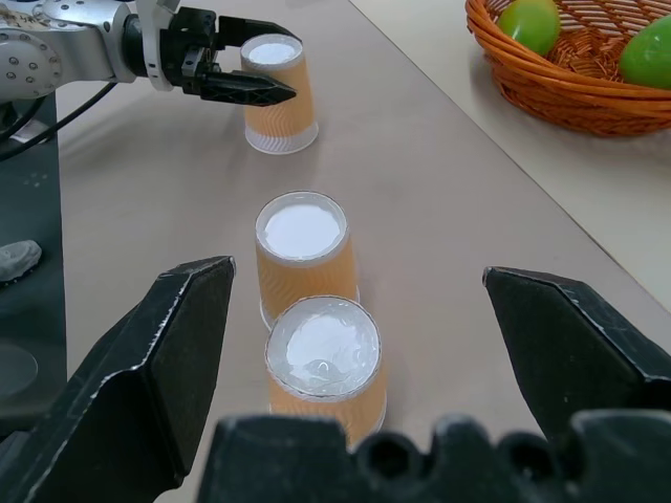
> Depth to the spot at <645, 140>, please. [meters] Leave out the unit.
0.398
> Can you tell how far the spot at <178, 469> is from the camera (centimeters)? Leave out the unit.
6.8
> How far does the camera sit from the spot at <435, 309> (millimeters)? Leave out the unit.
293
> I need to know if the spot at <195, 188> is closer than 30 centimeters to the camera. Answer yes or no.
no
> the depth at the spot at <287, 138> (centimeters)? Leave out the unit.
37.8
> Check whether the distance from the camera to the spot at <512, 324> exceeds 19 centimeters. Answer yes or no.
no
